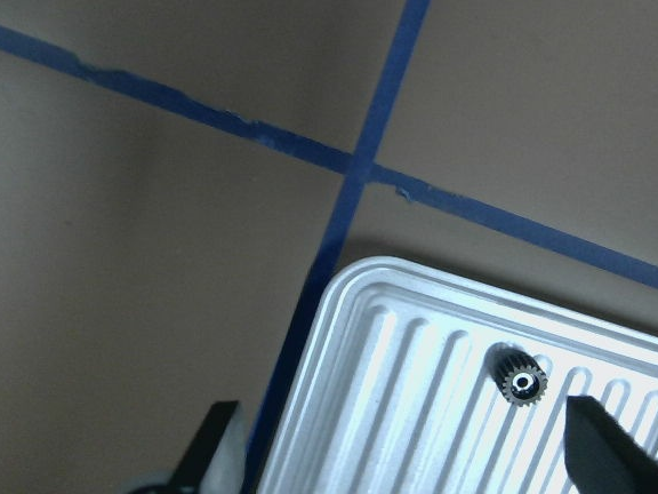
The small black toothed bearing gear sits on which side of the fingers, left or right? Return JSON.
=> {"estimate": "right"}
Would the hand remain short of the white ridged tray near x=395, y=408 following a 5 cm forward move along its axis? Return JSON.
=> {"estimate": true}
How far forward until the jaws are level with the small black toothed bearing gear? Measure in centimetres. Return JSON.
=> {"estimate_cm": 8.2}
